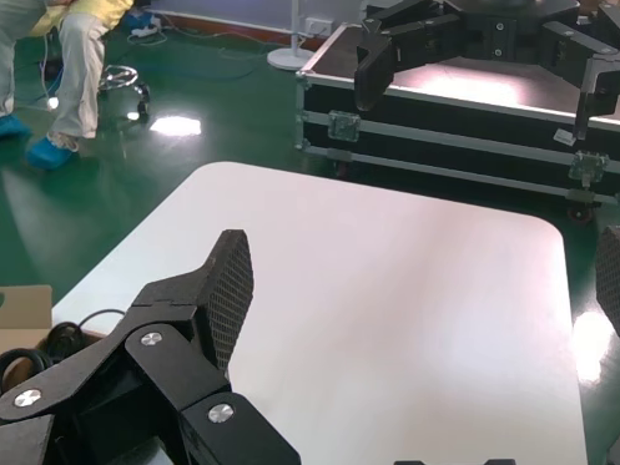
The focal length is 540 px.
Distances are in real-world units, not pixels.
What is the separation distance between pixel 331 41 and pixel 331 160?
1.612 feet

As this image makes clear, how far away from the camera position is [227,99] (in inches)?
112.84

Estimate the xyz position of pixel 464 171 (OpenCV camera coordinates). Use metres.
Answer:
(0.576, -0.227, 1.959)

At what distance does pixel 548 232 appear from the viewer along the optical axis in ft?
2.465

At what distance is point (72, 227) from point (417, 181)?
1.250 m

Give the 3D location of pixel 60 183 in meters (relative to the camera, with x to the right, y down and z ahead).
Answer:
(-0.933, -0.187, 2.200)

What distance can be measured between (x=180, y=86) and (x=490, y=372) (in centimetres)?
273.6

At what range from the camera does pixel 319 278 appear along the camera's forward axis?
681 mm

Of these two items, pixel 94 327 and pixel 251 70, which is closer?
pixel 94 327

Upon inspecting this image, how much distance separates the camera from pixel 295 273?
2.266 ft

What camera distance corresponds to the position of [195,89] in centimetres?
296.0

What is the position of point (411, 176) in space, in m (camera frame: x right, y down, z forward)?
(0.411, -0.227, 2.156)

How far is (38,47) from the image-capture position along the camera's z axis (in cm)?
339.1

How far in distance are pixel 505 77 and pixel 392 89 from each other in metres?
0.473

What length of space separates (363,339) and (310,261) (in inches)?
5.96

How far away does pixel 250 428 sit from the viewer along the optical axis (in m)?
0.087

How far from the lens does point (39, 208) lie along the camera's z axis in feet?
6.785

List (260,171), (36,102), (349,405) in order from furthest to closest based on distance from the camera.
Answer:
(36,102) → (260,171) → (349,405)

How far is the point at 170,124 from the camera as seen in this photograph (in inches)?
103.45

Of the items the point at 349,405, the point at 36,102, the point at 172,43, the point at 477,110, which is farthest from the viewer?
the point at 172,43

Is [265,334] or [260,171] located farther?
[260,171]

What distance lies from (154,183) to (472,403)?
73.61 inches

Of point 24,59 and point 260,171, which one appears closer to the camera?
point 260,171
